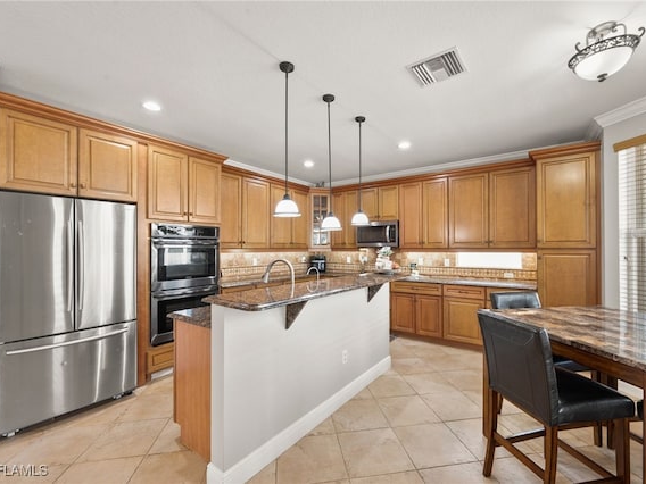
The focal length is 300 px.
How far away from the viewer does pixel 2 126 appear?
2.34 meters

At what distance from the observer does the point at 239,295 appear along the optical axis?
6.20ft

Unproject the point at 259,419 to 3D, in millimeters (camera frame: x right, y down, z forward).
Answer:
(-401, 1143, 1956)

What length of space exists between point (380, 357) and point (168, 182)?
3.00 m

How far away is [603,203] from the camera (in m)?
3.09

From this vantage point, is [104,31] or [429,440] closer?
[104,31]

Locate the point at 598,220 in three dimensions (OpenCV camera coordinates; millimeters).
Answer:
(3010, -229, 3185)

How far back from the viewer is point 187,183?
3487 millimetres

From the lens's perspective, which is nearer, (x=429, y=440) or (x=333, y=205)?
(x=429, y=440)

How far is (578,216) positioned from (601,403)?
263 cm

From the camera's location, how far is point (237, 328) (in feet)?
5.93

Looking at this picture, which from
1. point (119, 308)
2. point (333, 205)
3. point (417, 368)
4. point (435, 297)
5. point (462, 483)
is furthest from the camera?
point (333, 205)

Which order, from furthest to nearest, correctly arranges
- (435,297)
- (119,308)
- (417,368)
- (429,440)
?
(435,297), (417,368), (119,308), (429,440)

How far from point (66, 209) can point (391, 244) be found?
13.2ft

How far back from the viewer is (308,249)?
5610mm

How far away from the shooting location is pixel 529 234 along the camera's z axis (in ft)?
12.6

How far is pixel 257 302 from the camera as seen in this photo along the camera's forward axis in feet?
5.51

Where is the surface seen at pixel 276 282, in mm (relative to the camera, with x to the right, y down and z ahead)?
(-700, 623, 4688)

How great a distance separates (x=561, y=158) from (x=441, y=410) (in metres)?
3.12

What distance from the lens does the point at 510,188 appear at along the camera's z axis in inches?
158

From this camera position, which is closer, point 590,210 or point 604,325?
point 604,325

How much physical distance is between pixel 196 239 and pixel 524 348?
324 cm

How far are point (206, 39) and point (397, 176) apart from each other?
3.91 metres
